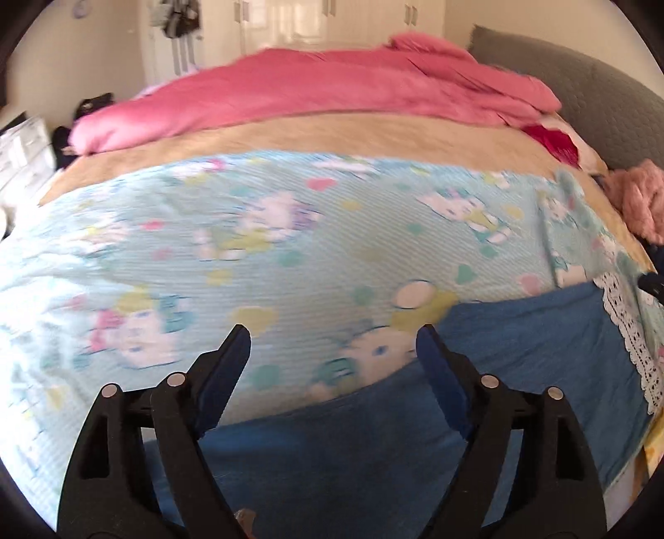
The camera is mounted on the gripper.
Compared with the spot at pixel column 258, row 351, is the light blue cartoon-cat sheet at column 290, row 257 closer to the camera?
No.
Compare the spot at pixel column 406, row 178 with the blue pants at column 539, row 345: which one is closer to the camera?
The blue pants at column 539, row 345.
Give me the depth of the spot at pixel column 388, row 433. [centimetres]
11.5 cm.
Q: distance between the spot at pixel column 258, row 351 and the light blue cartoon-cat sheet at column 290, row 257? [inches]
3.5 in.
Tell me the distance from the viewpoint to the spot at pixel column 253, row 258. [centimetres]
22.0 cm.
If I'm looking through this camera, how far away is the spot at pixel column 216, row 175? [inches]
12.6 in.
